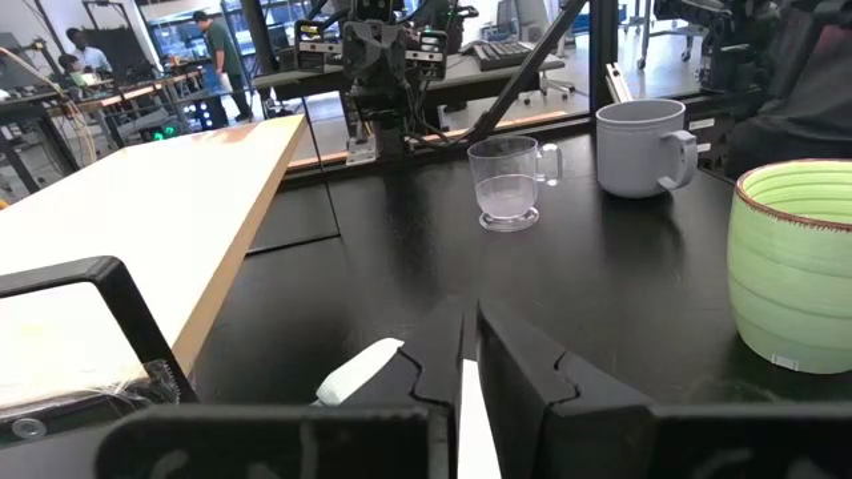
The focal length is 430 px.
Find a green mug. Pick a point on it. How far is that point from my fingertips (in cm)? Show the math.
Where the fingertips would meet: pixel (469, 319), depth ≈ 11.0 cm
Green mug: pixel (774, 313), depth ≈ 23.4 cm
Forward = object depth − fingertip depth = 23.4 − 11.0 = 12.4 cm
Right of the fingertips ≈ 17.9 cm
Down from the fingertips ≈ 1.9 cm
Total distance = √(forward² + right² + down²) = √(12.4² + 17.9² + 1.9²) = 21.9 cm
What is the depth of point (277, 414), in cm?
3.5
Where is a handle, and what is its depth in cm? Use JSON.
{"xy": [687, 165], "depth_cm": 41.4}
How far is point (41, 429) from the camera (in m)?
0.116
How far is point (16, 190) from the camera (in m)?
3.512
